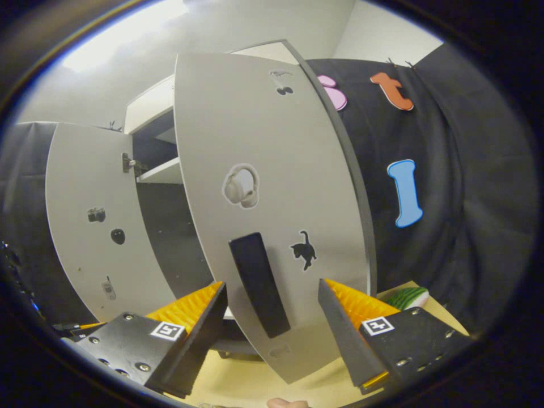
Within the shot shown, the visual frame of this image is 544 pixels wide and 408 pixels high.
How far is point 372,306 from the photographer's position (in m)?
0.087

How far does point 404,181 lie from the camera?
58.3 cm

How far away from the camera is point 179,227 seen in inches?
19.01

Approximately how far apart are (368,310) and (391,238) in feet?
2.306

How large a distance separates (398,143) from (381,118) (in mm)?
134

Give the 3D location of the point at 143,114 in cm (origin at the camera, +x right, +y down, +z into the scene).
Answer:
(-31.8, -25.6, 31.7)

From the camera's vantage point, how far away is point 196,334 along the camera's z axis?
0.216 feet

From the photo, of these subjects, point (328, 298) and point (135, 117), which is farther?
point (135, 117)

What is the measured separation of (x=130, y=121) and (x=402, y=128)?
940 millimetres

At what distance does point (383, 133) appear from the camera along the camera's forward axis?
568 mm

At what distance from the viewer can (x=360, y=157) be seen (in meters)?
0.603

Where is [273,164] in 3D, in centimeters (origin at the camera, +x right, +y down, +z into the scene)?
(0.2, -4.7, 18.6)

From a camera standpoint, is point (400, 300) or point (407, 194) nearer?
point (400, 300)

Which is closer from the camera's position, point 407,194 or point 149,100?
point 149,100

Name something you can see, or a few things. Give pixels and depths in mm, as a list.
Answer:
- watermelon slice [407,296]: 418 mm

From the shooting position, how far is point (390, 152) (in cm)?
57.6

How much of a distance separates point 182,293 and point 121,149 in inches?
16.83

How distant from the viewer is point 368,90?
0.547 meters
